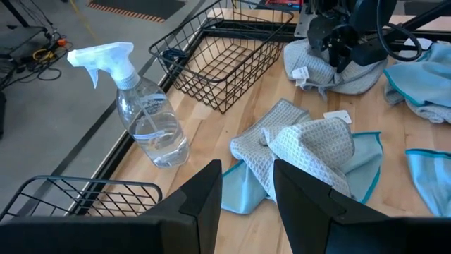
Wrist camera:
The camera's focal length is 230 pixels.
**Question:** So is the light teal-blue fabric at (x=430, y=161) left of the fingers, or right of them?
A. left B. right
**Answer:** B.

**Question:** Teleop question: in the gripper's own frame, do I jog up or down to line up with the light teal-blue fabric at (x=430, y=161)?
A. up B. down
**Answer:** B.

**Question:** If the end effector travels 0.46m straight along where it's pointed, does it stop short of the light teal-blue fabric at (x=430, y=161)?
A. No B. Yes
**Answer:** A.

